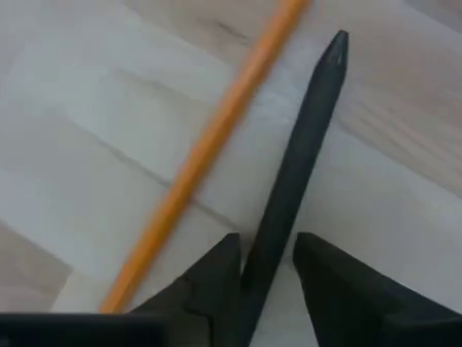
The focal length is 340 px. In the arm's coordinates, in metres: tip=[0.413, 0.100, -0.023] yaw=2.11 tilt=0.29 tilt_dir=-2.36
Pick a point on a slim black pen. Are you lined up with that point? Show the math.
Slim black pen: pixel (296, 164)
Where the gripper would land: (274, 244)
Gap right in the picture ≈ 0.006 m
Gap up in the picture ≈ 0.026 m
Picture right, in the arm's axes = (cos(yaw), sin(yaw)) = (cos(2.11), sin(2.11)) = (-0.513, 0.858)
Picture up, in the arm's axes = (-sin(yaw), cos(yaw)) = (-0.858, -0.513)
Move = gap right * picture right + gap up * picture up = 0.006 * (-0.513, 0.858) + 0.026 * (-0.858, -0.513) = (-0.025, -0.008) m
New position = tip + move = (0.413, 0.100) + (-0.025, -0.008) = (0.388, 0.092) m
Distance to move = sqrt((-0.025)^2 + (-0.008)^2) = 0.026 m
Lined up (within 0.02 m)? 0.026 >= 0.02, so no
